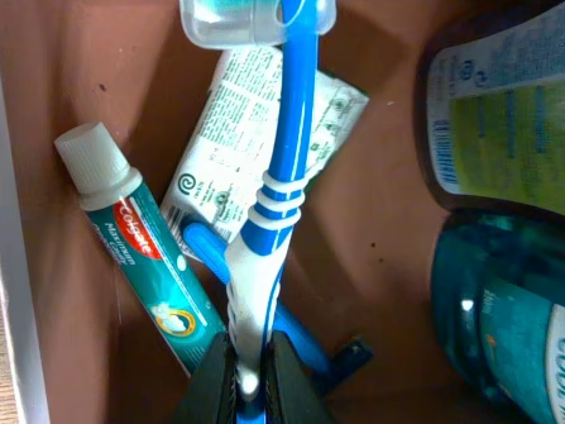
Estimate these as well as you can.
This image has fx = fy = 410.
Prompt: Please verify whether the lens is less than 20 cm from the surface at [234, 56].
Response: yes

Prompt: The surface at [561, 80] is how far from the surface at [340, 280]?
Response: about 12.1 cm

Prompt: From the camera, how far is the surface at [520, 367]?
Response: about 15.4 cm

